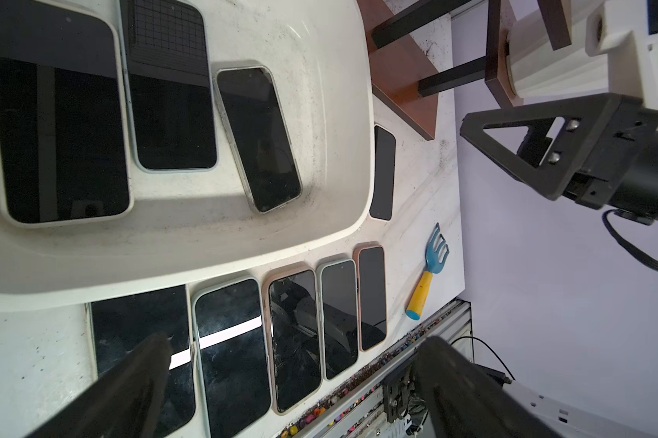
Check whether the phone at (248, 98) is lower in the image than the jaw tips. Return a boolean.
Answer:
False
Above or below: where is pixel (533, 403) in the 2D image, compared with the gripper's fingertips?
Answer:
Below
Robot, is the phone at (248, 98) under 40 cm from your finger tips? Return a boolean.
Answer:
True
